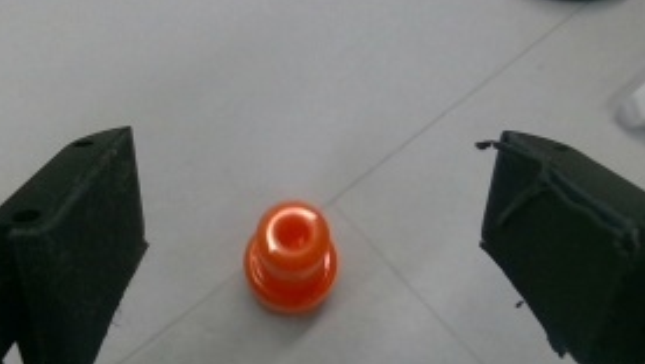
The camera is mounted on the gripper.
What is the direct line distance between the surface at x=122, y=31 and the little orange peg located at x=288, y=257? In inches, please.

4.7 inches.

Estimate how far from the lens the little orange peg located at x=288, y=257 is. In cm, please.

11.9 centimetres.

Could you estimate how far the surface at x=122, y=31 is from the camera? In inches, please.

7.3 inches.

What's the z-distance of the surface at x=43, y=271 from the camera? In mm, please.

70 millimetres.

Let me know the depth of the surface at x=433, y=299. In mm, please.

152 millimetres.

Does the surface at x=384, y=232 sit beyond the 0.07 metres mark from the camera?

Yes.

